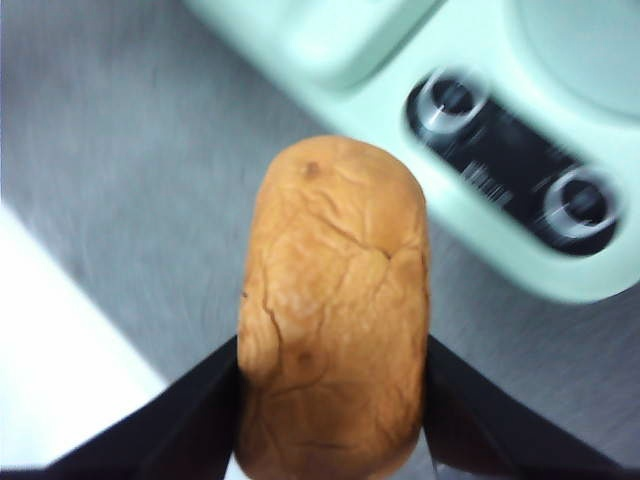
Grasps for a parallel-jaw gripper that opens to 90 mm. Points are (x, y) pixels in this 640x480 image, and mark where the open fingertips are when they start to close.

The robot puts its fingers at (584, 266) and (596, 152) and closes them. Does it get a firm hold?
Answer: Yes

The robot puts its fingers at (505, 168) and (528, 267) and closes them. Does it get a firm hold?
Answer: No

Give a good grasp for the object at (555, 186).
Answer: [[540, 166], [607, 250]]

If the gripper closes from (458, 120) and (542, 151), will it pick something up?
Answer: No

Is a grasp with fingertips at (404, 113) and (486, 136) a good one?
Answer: Yes

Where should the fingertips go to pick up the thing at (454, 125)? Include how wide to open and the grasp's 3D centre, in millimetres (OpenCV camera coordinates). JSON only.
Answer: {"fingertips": [[398, 107], [500, 122]], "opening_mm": 58, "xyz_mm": [69, -71, 259]}

